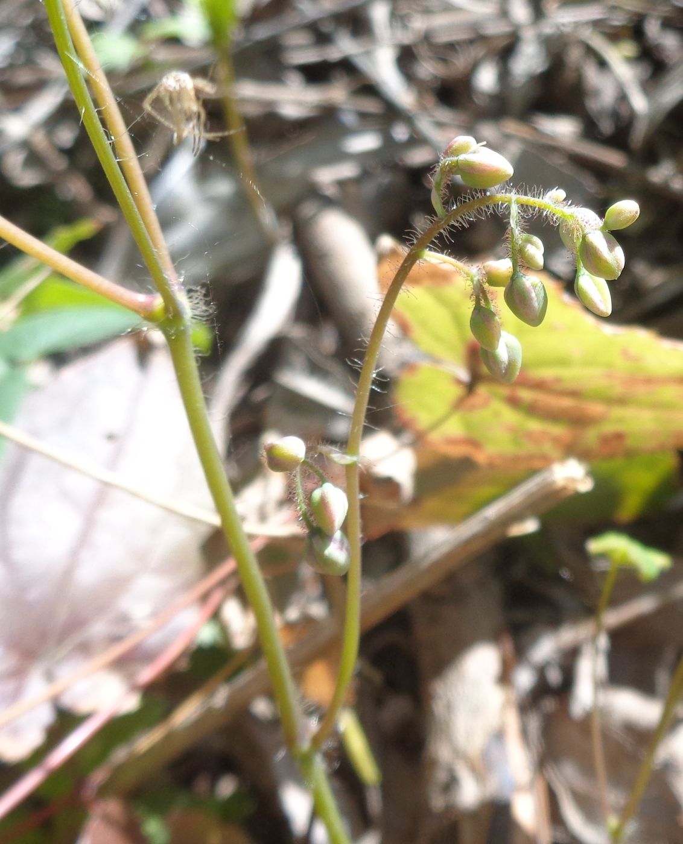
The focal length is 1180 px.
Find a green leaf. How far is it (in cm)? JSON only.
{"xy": [629, 554], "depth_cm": 13.3}
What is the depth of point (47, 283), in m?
0.172
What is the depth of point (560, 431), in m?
0.147
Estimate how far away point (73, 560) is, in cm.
15.7
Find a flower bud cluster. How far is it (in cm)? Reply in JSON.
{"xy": [531, 287], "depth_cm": 9.3}
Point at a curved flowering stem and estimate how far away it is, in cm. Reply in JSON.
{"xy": [368, 375], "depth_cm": 10.2}
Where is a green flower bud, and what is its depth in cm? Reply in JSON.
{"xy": [483, 168], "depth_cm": 9.1}
